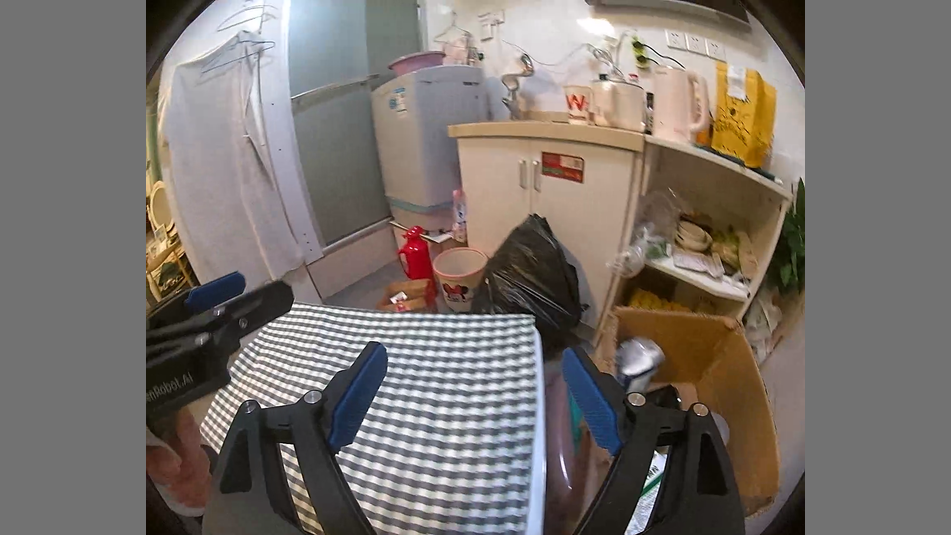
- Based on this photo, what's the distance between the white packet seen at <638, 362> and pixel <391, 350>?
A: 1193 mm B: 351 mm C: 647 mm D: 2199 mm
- B
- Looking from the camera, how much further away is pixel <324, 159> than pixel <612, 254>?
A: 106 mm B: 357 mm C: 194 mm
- B
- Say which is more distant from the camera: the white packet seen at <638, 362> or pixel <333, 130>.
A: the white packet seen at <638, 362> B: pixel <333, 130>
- B
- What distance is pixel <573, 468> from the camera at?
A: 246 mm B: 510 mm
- A
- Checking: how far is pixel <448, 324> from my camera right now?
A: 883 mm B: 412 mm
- B
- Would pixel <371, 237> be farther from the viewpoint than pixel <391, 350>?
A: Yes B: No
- A
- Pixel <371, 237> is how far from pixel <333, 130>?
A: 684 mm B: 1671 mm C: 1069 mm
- A
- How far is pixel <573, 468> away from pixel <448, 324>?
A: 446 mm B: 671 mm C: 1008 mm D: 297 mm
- D
